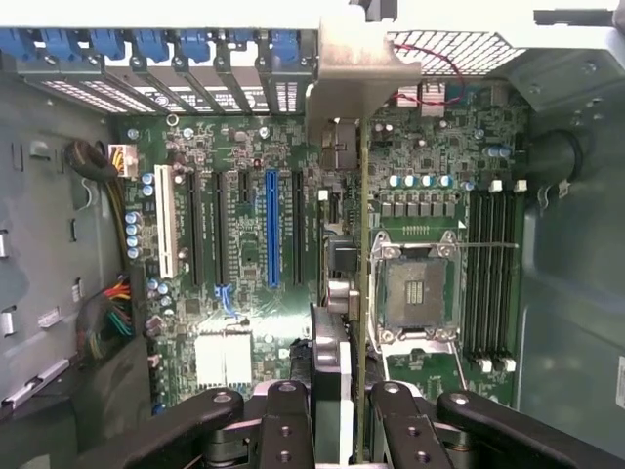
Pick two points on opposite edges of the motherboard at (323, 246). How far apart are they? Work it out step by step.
True span ≈ 31.0 cm
Edges: (128, 249), (514, 244)
Span in pixels = √((514 - 128)² + (249 - 244)²) = 386 px
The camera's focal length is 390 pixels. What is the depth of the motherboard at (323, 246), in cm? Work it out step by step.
Depth = focal length × true span / span in pixels = 390 × 31.0 / 386 = 31.3 cm
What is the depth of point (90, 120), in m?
0.26
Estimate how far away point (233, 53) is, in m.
0.19
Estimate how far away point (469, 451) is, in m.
0.09
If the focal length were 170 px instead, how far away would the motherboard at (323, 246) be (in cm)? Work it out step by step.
Depth = focal length × true span / span in pixels = 170 × 31.0 / 386 = 13.7 cm
